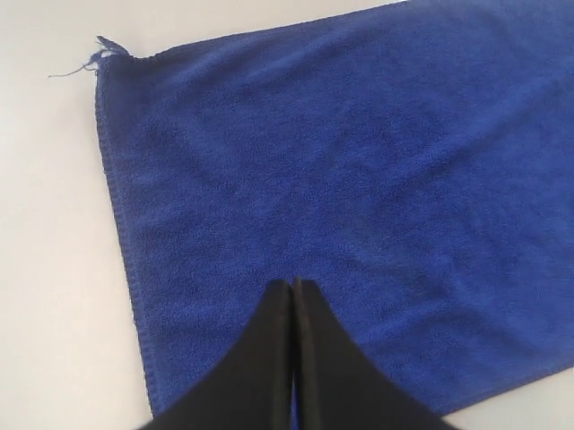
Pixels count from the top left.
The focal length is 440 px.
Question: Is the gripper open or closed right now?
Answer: The gripper looks closed, with its two dark fingers nearly touching.

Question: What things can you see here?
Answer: I can see a blue cloth on a pale surface, with the dark gripper at the bottom edge.

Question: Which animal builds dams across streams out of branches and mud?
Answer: The beaver

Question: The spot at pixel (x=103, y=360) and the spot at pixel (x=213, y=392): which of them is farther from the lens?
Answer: The spot at pixel (x=103, y=360) is the more distant one.

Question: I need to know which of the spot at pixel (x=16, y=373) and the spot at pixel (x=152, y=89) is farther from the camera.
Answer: The spot at pixel (x=152, y=89) is more distant.

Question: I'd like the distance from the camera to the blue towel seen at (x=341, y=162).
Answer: Close to 0.308 m.

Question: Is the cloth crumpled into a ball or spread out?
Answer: It is spread out mostly flat, with a few gentle wrinkles.

